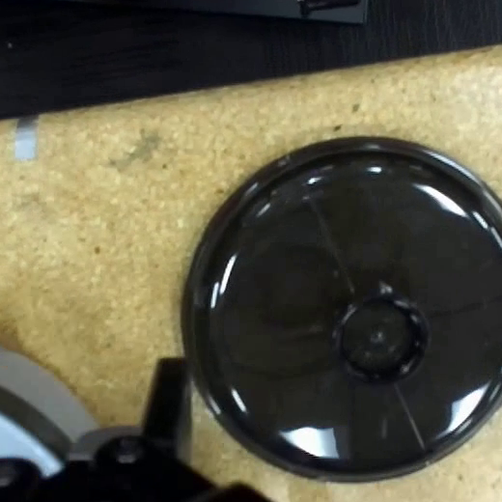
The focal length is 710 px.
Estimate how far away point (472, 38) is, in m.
0.980
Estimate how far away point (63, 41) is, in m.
0.947
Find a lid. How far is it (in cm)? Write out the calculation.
Pixel: (358, 309)
Opposite edges: (358, 138), (358, 480)
Apparent span = 480 - 138 = 342 px
Actual span ~ 12.3 cm
Distance = focal length * actual span / apparent span = 710 * 12.3 / 342 = 25.5 cm
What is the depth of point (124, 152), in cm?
23.7
